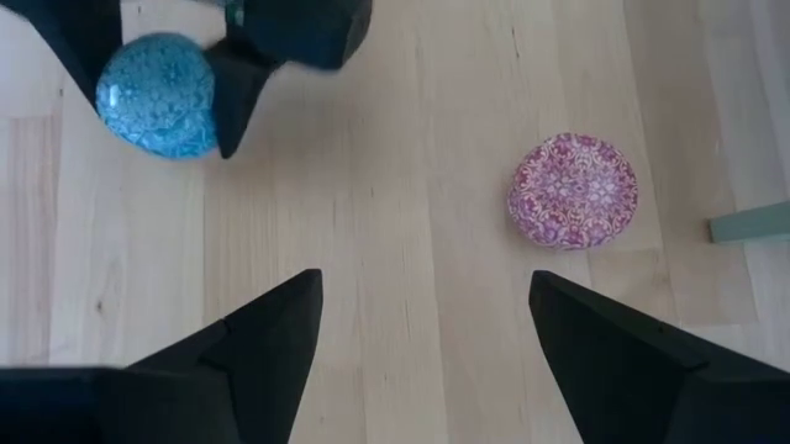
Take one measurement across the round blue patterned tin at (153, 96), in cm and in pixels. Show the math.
Physical span ~ 5.2 cm
Edges: (96, 99), (212, 94)
Apparent span = sqrt((212 - 96)**2 + (99 - 94)**2) = 116 px
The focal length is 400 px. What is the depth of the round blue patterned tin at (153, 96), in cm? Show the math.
Depth = focal length * physical span / apparent span = 400 * 5.2 / 116 = 17.9 cm
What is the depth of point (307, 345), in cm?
9.3
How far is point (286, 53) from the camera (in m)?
0.16
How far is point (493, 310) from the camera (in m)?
0.24
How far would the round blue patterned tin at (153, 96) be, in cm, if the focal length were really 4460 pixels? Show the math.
Depth = focal length * physical span / apparent span = 4460 * 5.2 / 116 = 199.9 cm
